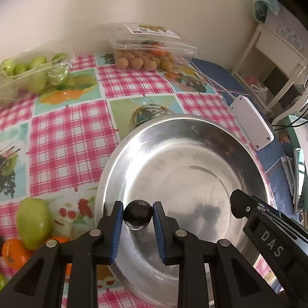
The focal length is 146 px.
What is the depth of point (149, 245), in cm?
13.9
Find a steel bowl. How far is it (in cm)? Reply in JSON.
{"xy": [181, 132], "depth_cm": 18.1}
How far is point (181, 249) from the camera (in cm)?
6.8
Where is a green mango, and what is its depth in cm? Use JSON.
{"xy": [34, 224], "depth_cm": 10.1}
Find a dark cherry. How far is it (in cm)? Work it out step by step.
Position in the image: (137, 216)
Endpoints: (124, 208), (150, 221)
Apparent size = sqrt((150 - 124)^2 + (221 - 208)^2) = 29 px
True size ≈ 2.4 cm
Depth = focal length * true size / apparent size = 146 * 2.4 / 29 = 12.1 cm
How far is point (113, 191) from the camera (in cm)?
13.4
